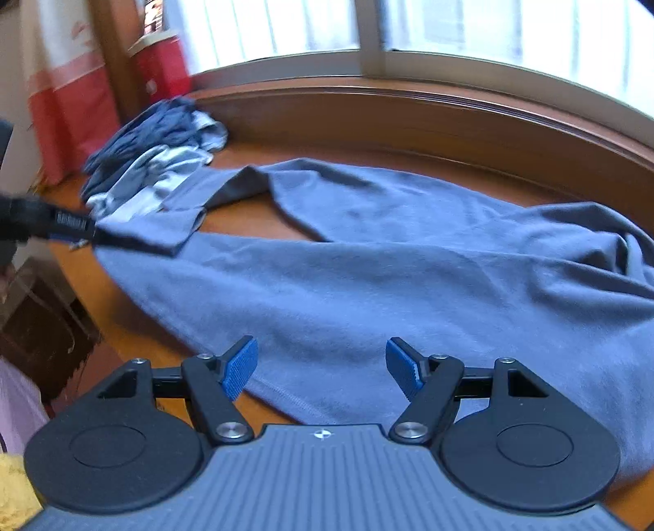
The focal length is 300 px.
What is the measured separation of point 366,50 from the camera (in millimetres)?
376

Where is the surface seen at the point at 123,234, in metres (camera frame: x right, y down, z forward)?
(-0.186, -0.030, 0.232)

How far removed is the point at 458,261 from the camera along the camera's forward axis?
201 mm

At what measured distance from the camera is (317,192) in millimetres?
306

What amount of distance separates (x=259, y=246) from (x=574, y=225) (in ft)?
0.93

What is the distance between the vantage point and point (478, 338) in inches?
6.69

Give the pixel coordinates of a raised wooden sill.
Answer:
[409, 119]

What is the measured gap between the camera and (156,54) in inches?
20.86

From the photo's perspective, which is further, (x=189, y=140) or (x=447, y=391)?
(x=189, y=140)

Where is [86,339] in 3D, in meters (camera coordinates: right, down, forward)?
(-1.079, 0.325, 1.018)

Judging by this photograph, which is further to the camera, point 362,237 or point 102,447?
point 362,237

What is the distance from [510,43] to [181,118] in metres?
0.57

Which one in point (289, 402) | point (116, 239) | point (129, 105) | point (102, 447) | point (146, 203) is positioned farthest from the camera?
point (129, 105)

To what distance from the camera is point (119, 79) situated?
23.39 inches

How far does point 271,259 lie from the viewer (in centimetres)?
23.7

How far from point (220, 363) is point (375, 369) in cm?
10.1

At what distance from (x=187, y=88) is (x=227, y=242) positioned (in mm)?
649

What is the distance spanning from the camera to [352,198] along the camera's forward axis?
28.8cm
